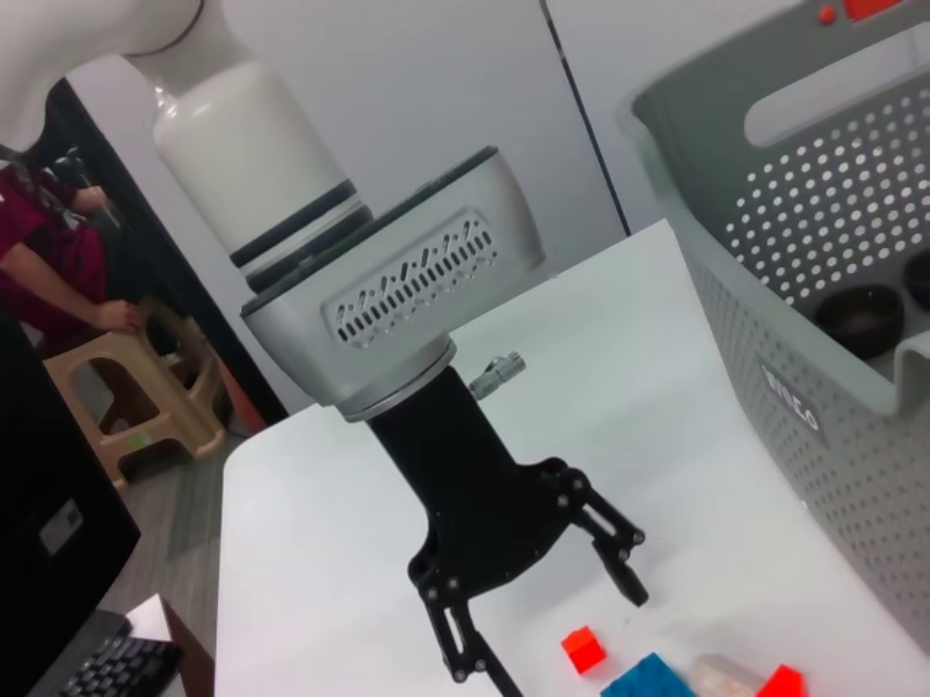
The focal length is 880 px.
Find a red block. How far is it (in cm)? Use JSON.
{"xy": [583, 646], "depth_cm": 41.2}
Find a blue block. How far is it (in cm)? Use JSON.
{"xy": [654, 668], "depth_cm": 38.8}
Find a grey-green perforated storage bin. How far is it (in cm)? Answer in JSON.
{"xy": [786, 224], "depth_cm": 50.6}
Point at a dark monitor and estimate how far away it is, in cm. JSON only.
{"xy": [69, 536], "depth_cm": 86.6}
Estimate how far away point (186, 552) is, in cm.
221.6
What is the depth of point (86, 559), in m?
0.89
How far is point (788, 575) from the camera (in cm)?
41.2
